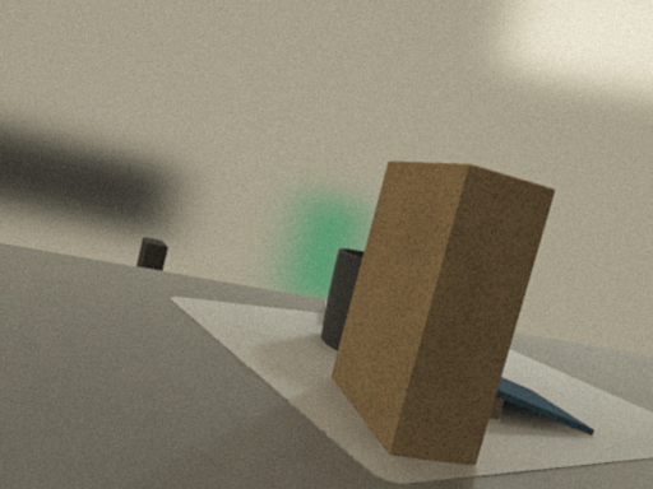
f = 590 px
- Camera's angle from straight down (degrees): 85
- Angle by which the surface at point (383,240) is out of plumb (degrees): 0
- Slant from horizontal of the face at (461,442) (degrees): 90
